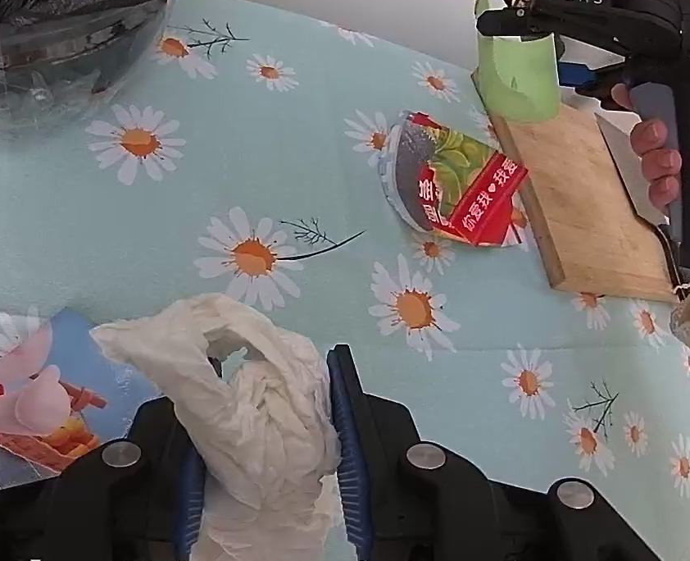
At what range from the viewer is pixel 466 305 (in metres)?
0.334

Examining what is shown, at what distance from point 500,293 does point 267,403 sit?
28.7 cm

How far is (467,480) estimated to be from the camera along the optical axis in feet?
0.249

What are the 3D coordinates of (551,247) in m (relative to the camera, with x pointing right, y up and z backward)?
(0.173, 0.024, -0.394)

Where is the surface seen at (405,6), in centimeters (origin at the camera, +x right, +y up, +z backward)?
(8.0, 31.6, -52.6)

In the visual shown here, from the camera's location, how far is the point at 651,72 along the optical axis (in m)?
0.234

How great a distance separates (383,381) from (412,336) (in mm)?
37

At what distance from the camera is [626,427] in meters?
0.365

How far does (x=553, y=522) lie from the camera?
68 mm

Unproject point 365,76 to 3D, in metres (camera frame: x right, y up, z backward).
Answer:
(0.020, 0.172, -0.406)

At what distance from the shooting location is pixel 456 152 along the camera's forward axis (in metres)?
0.330

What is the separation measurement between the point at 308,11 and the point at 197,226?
0.356m

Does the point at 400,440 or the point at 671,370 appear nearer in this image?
the point at 400,440

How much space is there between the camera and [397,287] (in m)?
0.313

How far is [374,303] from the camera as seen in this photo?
0.300 metres

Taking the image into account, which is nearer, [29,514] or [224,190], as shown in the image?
[29,514]

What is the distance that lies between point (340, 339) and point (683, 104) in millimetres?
237

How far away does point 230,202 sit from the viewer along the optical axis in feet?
0.933

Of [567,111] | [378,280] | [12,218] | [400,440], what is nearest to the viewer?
[400,440]

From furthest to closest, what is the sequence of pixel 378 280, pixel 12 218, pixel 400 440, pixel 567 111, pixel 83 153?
pixel 567 111, pixel 378 280, pixel 83 153, pixel 12 218, pixel 400 440

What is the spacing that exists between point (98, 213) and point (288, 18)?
267 mm

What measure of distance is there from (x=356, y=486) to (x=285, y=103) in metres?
0.312

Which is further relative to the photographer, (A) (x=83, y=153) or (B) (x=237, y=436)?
(A) (x=83, y=153)
